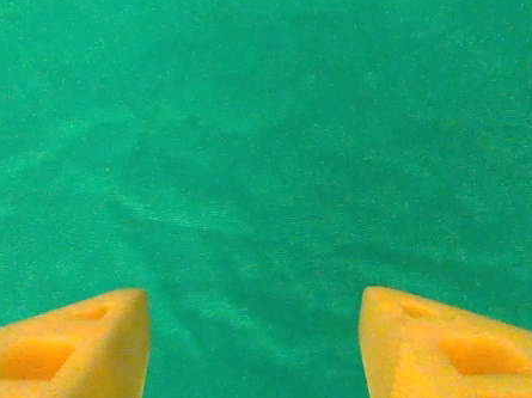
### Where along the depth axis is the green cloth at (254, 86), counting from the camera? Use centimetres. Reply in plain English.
Roughly 14.5 centimetres from the viewpoint.

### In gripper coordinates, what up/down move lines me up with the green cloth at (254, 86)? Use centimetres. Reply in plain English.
Move the gripper 2.2 centimetres up.

